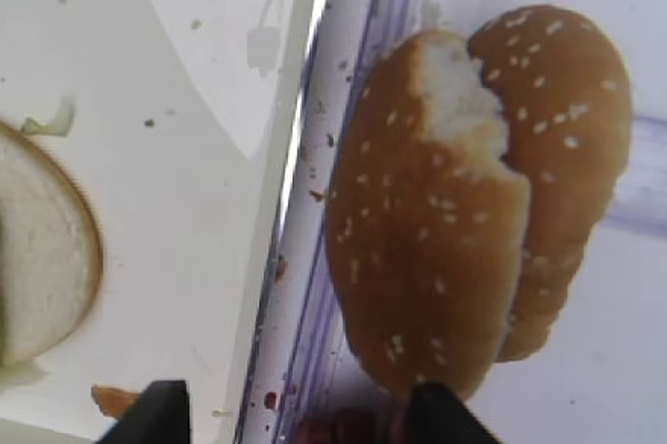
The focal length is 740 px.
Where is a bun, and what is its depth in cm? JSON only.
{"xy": [426, 206], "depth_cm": 13.8}
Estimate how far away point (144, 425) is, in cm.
10.1
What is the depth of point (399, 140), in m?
0.148
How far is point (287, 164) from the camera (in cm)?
22.3
